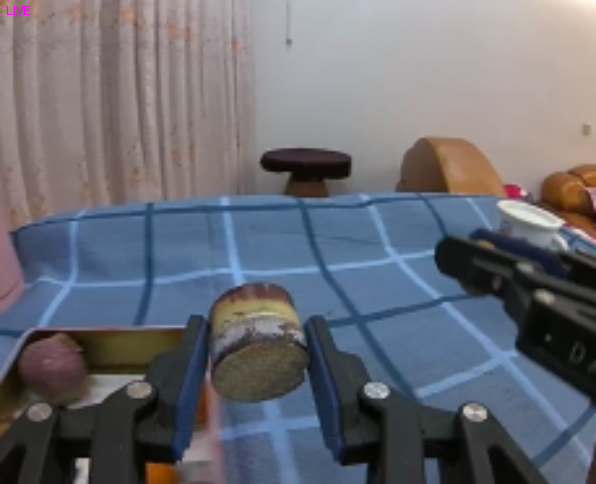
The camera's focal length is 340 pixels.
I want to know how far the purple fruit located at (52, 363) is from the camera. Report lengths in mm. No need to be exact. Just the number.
169
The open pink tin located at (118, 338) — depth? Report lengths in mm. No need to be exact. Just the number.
215
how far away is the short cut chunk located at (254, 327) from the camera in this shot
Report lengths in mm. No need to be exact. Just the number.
101
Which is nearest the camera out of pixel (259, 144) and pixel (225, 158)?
pixel (225, 158)
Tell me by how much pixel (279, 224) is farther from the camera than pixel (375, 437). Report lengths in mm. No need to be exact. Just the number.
376
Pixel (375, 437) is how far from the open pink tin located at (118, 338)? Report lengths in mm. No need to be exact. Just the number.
210
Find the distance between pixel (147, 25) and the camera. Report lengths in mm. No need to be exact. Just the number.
1195
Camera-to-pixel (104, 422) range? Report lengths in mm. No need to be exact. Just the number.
59
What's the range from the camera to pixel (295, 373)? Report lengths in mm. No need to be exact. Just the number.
107
